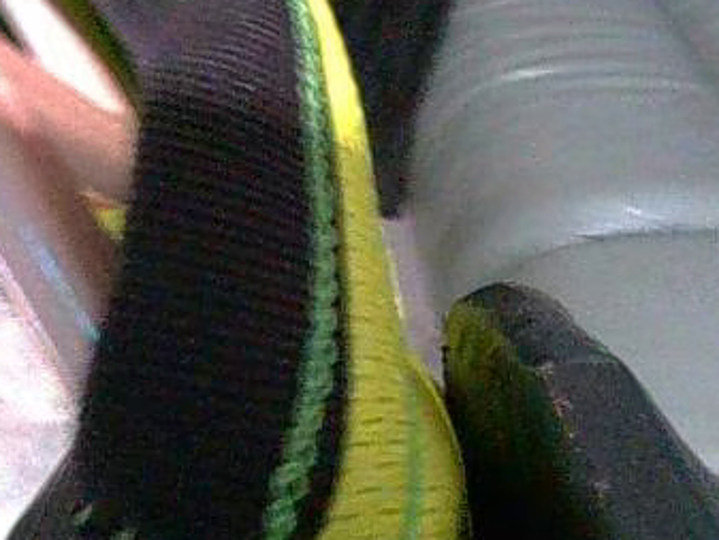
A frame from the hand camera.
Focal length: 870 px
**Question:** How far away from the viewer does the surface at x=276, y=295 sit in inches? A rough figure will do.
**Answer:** 2

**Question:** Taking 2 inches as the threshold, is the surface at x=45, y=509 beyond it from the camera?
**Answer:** yes

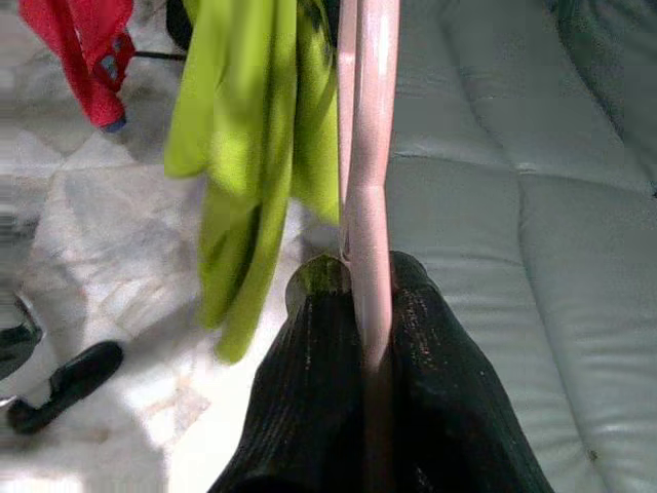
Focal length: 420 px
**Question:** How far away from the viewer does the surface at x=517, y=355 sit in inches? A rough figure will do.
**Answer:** 18

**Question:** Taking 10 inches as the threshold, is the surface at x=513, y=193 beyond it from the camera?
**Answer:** yes

